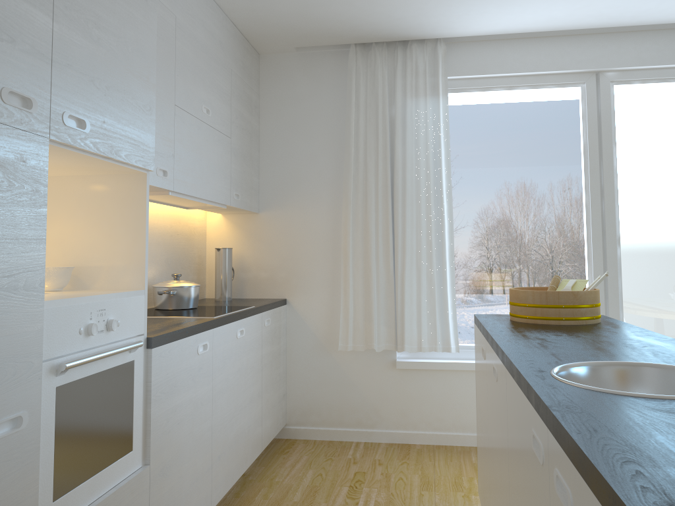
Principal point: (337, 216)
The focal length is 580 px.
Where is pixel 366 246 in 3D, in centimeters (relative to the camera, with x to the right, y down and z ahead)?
(19, 21, 392)

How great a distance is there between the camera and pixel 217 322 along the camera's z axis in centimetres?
274

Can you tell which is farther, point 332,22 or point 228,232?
point 228,232

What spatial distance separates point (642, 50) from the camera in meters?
3.81

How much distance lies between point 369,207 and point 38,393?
2687mm

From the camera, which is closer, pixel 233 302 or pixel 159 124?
pixel 159 124

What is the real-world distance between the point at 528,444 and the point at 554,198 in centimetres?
288

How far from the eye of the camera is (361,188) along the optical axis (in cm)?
398

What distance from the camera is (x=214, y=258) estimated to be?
4.16 meters

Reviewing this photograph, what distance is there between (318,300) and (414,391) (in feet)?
2.90

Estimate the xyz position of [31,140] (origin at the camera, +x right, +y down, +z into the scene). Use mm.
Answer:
(-773, -191, 1473)

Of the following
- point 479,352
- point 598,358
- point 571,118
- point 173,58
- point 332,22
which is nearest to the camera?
point 598,358

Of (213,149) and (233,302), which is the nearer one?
(213,149)

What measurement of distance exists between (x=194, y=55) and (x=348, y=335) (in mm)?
2010

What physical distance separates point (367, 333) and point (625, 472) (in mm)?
3139

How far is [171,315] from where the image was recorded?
284cm

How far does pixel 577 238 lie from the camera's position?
388 centimetres

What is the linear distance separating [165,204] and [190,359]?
1.13m

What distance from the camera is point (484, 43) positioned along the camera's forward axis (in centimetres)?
398

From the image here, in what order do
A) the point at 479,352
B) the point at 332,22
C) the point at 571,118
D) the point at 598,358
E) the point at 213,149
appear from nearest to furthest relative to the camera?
the point at 598,358
the point at 479,352
the point at 213,149
the point at 332,22
the point at 571,118

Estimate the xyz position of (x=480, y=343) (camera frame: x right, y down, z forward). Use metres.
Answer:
(0.62, 0.55, 2.51)

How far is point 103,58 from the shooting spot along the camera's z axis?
5.94ft

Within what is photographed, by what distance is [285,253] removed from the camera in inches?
161
